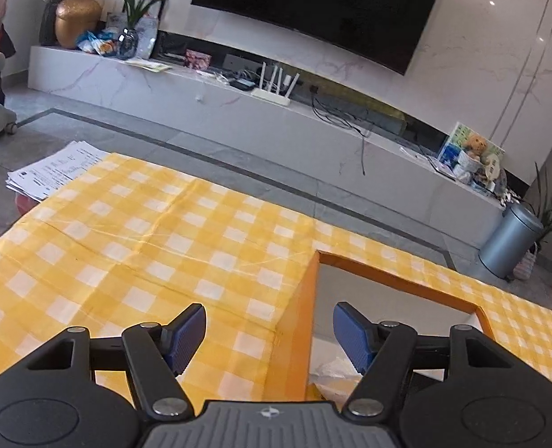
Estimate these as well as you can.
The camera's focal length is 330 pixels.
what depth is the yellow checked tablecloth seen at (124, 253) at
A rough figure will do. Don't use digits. Thirty-seven centimetres
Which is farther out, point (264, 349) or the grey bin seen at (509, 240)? The grey bin seen at (509, 240)
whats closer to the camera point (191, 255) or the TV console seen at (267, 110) Point (191, 255)
